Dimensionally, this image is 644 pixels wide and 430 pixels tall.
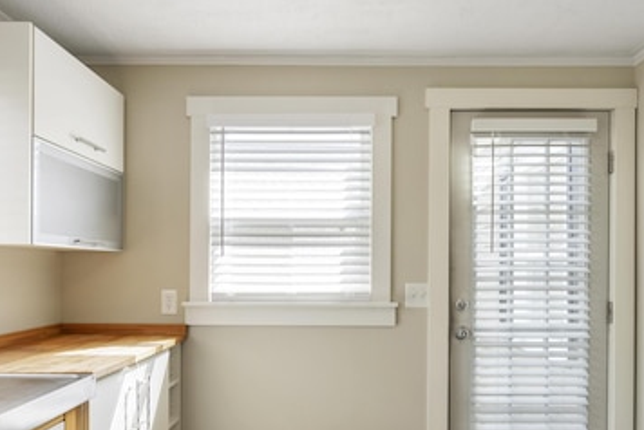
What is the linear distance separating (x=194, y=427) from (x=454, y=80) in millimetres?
2224

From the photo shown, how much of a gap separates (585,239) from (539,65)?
0.92m

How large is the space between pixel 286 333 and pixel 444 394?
33.8 inches

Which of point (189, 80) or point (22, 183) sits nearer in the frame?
point (22, 183)

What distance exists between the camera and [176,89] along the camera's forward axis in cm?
305

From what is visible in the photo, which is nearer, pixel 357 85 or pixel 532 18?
pixel 532 18

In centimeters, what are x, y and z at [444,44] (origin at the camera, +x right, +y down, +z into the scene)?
(59, -81, 282)

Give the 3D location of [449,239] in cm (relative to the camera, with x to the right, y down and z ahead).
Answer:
(66, 13, 292)

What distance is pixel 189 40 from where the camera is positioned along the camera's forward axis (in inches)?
112

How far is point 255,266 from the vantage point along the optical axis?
2932mm

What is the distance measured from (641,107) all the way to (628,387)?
4.67 ft

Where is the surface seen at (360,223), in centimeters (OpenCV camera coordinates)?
(20, 5, 293)

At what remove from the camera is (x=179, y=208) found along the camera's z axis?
2.99 metres

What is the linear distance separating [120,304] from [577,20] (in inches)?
101

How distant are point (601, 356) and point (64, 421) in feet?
8.23

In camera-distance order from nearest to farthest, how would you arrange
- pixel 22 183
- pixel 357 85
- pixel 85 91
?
1. pixel 22 183
2. pixel 85 91
3. pixel 357 85

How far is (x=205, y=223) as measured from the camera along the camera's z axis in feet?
9.71

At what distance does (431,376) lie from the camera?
2833mm

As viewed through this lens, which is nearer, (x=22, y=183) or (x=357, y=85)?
(x=22, y=183)

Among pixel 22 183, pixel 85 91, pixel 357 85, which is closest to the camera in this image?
pixel 22 183

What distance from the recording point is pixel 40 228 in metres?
2.12

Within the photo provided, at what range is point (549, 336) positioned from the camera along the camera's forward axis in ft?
9.42

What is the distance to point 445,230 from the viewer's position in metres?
2.89
